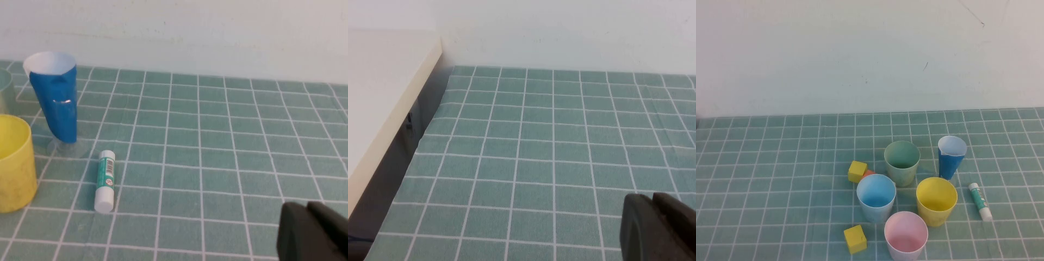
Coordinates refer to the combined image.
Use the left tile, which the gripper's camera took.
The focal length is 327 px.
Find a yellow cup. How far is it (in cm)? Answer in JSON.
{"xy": [13, 163], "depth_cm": 31.5}
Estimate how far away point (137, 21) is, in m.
0.574
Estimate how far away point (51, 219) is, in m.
0.359
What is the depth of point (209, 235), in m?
0.359
